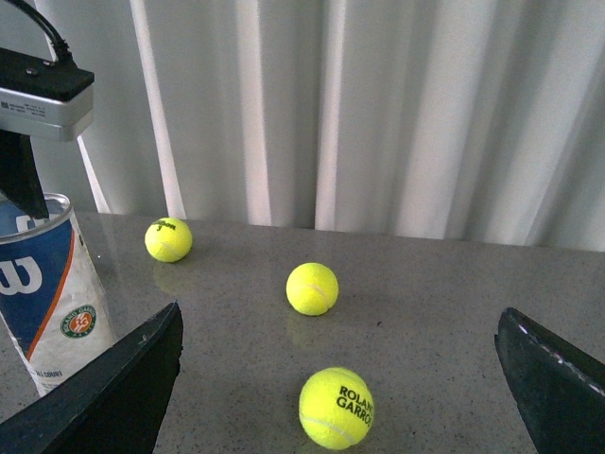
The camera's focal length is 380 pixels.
* **camera range to the spot at <388, 184>:** 67.8 cm.
* **the spot at <531, 335>–the spot at <297, 174> distance:** 60.1 cm.
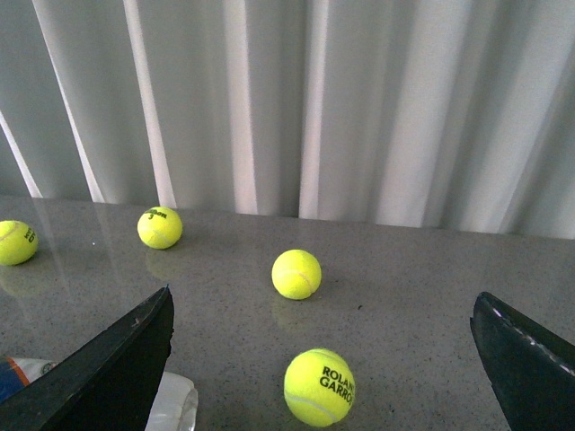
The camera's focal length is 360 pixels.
* **camera range to the spot at <289, 403>:** 32.2 cm.
* **the spot at <32, 353>–the spot at <272, 386> distance:** 28.0 cm.
